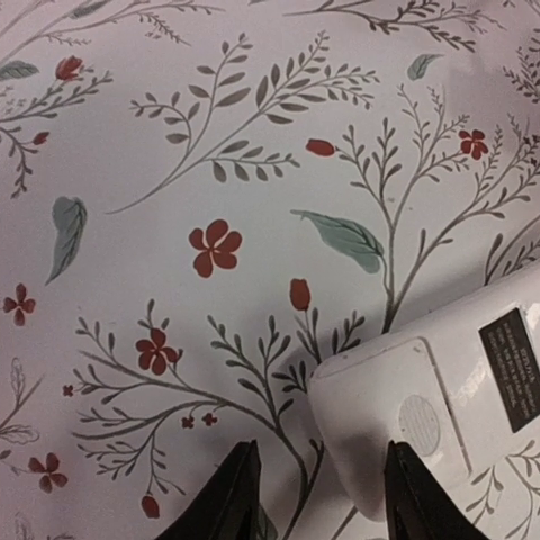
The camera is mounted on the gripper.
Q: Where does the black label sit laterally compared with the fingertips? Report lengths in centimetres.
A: Right by 5.6 centimetres
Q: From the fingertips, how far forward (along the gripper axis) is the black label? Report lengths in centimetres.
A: 2.5 centimetres
